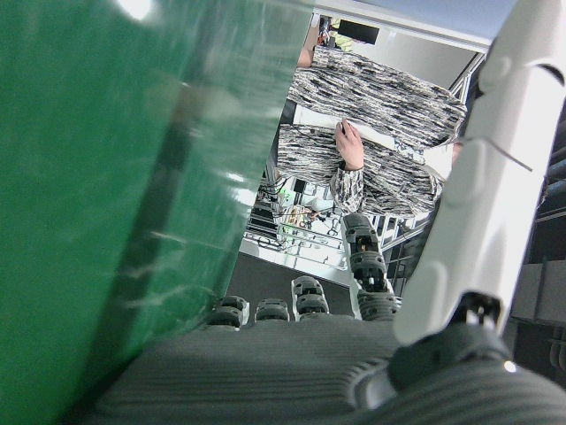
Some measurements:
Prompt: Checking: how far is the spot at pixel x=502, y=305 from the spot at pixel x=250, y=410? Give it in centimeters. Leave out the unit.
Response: 5.5

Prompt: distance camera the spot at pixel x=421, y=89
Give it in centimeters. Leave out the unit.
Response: 132.8

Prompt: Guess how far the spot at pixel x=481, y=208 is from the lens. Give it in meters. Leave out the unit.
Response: 0.079

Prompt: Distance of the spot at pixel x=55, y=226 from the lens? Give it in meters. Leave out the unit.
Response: 0.071

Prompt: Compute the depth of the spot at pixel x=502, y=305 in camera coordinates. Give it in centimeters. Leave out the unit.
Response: 7.9

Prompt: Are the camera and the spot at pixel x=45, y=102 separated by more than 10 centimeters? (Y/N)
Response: N.

